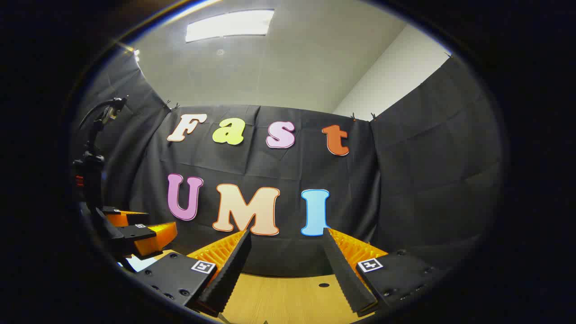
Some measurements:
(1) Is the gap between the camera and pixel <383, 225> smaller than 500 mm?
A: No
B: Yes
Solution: A
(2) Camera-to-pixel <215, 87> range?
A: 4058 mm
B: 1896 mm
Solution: B
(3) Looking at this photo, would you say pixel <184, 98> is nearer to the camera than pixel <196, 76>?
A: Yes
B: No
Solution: B
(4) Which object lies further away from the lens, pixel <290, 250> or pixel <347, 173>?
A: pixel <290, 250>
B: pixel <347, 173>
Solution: B
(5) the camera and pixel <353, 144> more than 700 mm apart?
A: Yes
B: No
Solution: A
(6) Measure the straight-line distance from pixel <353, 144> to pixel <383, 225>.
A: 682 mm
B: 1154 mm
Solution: A
